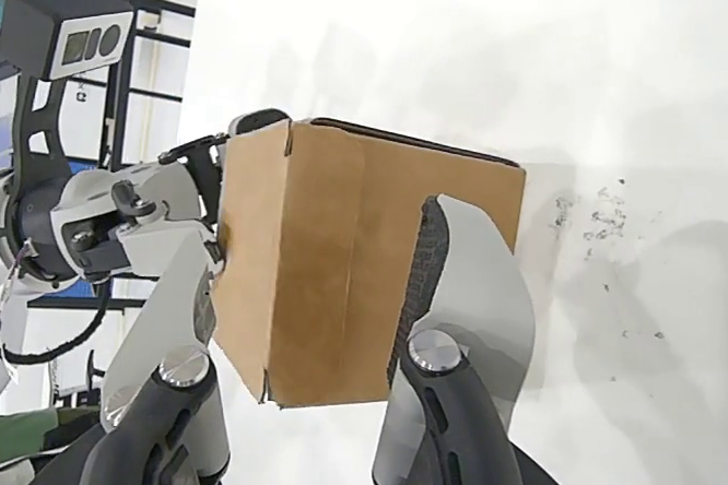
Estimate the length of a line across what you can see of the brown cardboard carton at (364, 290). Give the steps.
Actual span ≈ 8.2 cm
Edge pixels: (355, 401), (377, 131)
Apparent span = √((377 − 355)² + (401 − 131)²) = 271 px
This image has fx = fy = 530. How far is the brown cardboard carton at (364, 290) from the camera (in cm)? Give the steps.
Distance = focal length × actual span / apparent span = 530 × 8.2 / 271 = 16.0 cm
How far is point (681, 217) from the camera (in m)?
0.127
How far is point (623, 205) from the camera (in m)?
0.142
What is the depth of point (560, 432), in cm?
15.4
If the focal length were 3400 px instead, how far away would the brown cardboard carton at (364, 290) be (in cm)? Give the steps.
Distance = focal length × actual span / apparent span = 3400 × 8.2 / 271 = 102.9 cm
